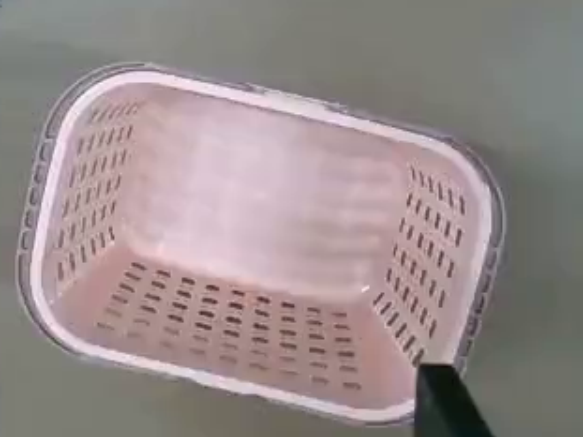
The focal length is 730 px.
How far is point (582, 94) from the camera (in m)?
0.621
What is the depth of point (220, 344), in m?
0.528
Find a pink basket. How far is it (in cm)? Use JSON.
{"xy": [255, 241], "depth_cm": 63.7}
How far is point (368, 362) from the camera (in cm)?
53.7
